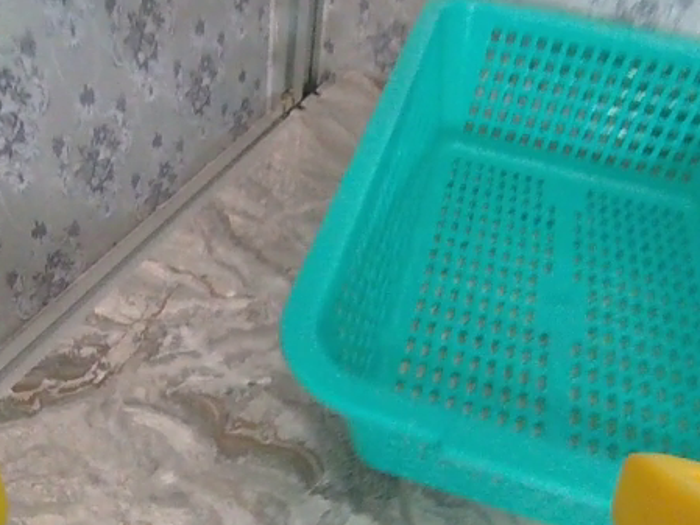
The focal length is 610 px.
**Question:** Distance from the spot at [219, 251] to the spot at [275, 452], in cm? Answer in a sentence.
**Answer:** The distance is about 14.1 cm.

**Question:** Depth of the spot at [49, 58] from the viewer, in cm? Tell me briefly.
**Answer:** 31.7 cm or so.

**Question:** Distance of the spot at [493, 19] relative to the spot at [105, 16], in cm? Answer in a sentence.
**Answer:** I get 25.8 cm.

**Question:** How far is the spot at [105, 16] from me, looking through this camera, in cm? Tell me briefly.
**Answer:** Close to 34.3 cm.

